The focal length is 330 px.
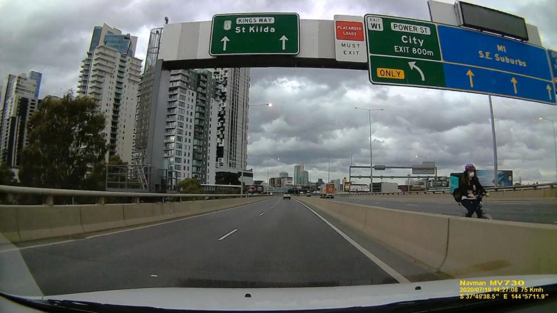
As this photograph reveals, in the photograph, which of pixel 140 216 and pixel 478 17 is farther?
pixel 140 216

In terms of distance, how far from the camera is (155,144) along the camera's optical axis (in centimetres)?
1453

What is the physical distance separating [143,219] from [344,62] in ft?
33.3

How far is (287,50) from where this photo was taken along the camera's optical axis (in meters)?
11.2

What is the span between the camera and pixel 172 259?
6574 millimetres

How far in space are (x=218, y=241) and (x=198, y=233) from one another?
1.86m

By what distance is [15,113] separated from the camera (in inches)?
855

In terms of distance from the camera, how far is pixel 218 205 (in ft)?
92.8

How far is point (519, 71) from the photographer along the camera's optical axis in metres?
11.4

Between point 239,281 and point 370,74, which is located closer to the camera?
point 239,281

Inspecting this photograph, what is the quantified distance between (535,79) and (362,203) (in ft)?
74.3

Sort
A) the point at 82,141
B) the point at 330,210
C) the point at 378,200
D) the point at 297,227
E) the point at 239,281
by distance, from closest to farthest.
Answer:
1. the point at 239,281
2. the point at 297,227
3. the point at 330,210
4. the point at 82,141
5. the point at 378,200

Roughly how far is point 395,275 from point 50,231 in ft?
27.1

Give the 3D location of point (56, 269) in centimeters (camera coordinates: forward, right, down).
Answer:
(548, -370, 188)

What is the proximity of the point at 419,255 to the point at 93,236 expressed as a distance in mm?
8430

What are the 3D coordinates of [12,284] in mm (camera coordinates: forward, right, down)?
(4152, -3362, 1622)

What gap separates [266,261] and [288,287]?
1945mm

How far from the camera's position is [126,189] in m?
20.7

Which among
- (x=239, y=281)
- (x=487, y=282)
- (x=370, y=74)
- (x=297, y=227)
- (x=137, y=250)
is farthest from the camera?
(x=297, y=227)

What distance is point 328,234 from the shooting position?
11.0 meters

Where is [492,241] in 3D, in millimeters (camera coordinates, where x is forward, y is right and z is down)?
(4574, 2975, 1180)

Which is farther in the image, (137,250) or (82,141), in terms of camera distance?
(82,141)

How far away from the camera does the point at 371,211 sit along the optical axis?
36.4 feet
